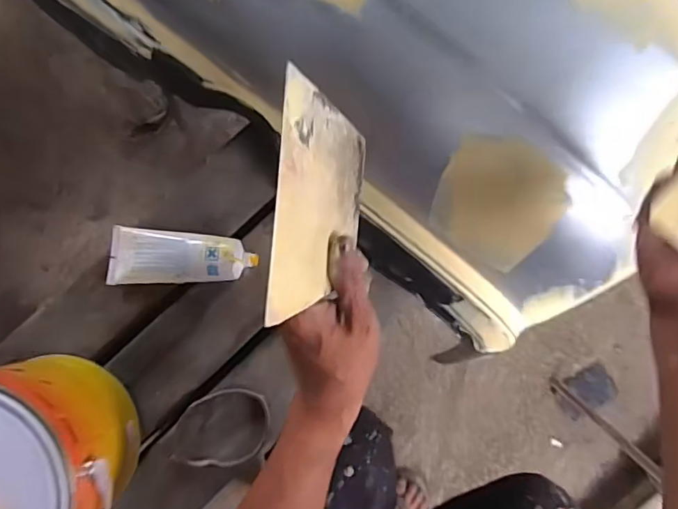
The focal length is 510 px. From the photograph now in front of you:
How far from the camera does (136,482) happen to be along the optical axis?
18.29 inches

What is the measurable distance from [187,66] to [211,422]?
33.0 cm

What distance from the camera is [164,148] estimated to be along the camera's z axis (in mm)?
1147

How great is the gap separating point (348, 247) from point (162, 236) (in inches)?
8.85

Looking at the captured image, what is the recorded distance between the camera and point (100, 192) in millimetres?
1114

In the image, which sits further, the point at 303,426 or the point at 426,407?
the point at 426,407

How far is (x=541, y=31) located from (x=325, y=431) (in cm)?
32.7

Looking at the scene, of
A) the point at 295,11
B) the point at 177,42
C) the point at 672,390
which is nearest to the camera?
the point at 672,390

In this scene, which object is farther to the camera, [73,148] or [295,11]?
[73,148]

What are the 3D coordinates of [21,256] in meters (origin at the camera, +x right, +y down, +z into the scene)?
(-0.702, 0.006, 1.079)

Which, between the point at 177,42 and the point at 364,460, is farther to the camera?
the point at 364,460

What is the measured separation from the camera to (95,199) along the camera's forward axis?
1110 millimetres

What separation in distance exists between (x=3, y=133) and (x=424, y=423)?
3.704ft

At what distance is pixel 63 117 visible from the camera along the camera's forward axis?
1.125 meters

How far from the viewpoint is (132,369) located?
47.2 centimetres

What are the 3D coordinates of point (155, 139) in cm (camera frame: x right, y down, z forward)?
(-42.1, -26.3, 114.1)

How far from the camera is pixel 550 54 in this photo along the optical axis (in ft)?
1.284

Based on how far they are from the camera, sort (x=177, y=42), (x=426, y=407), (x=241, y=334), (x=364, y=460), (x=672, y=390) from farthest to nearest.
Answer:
1. (x=426, y=407)
2. (x=364, y=460)
3. (x=241, y=334)
4. (x=177, y=42)
5. (x=672, y=390)

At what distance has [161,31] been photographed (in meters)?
0.450

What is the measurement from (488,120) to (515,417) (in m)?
0.828

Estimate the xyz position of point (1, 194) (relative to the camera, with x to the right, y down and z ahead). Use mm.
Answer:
(-753, -134, 1083)

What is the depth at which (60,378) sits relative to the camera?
0.374m

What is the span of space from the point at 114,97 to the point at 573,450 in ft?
4.077
